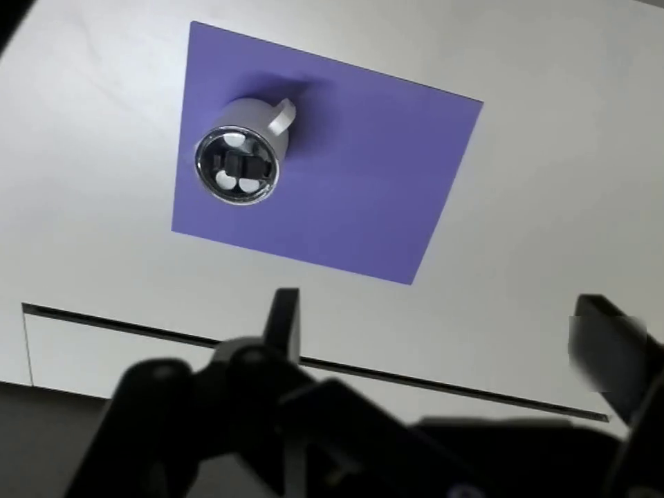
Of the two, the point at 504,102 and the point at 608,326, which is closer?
the point at 608,326

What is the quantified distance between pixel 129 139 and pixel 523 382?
677 millimetres

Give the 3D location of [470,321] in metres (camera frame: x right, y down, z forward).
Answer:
(0.204, 0.107, 0.743)

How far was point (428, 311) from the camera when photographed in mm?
733

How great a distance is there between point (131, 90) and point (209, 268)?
9.72 inches

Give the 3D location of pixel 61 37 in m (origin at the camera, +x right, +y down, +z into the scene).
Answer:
(-0.286, -0.225, 0.547)

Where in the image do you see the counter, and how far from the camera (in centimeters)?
[555,208], 63.8 centimeters

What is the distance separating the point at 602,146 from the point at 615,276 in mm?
200

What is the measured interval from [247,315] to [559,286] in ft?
1.466

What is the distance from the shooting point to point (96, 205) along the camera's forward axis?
65.5cm

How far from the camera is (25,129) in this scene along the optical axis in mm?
604

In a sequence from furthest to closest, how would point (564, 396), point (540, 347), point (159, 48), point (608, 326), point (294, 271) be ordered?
point (564, 396) > point (540, 347) > point (294, 271) > point (159, 48) > point (608, 326)

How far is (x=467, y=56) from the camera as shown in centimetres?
54.4

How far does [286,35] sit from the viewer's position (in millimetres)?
538

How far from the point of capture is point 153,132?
60.0 cm

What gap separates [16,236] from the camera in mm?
682

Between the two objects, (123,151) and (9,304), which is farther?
(9,304)

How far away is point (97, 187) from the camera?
0.641 m
